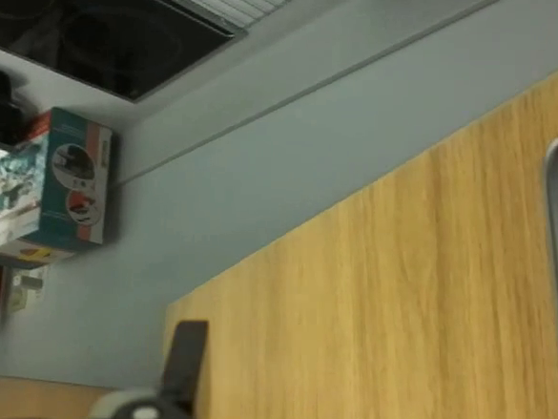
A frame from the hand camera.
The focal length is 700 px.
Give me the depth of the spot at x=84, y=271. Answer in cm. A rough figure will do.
137 cm
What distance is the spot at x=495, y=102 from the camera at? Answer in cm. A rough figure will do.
81 cm
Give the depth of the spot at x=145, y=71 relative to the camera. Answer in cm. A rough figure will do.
120 cm
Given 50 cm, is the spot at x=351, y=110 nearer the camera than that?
No
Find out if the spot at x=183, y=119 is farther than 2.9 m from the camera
No
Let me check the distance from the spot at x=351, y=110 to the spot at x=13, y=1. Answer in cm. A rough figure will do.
51 cm
